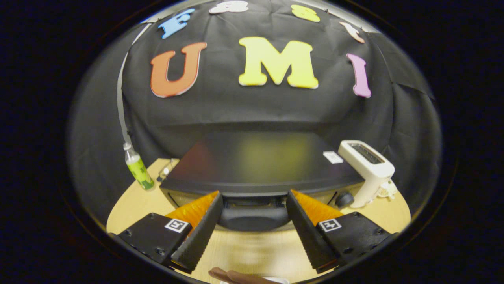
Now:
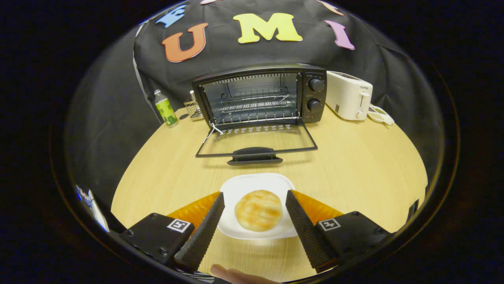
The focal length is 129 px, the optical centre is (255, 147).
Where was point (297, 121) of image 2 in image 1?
hidden
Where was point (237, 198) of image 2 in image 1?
out of view
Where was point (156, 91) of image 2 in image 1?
[127, 146]
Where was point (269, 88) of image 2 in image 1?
hidden
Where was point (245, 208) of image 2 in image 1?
out of view
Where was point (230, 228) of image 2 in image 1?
out of view
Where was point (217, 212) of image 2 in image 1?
on the gripper
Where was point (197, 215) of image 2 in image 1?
on the gripper
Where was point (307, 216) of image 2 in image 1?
on the gripper
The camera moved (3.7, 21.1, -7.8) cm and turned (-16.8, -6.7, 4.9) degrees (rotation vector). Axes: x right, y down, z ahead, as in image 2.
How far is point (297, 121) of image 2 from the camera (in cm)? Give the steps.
Same point in image 1: hidden, so can't triangulate
Depth ≈ 33.2 cm
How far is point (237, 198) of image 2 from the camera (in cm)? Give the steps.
Same point in image 1: out of view, so can't triangulate
Depth ≈ 21.1 cm
